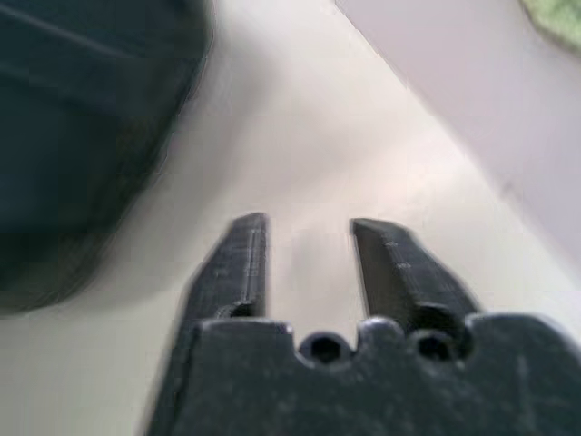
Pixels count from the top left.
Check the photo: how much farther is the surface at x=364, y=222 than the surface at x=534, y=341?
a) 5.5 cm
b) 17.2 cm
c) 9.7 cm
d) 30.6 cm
a) 5.5 cm
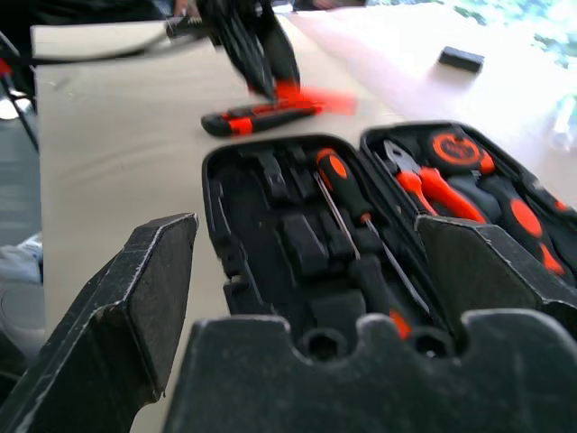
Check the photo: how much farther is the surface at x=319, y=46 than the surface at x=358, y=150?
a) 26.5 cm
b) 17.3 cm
b) 17.3 cm
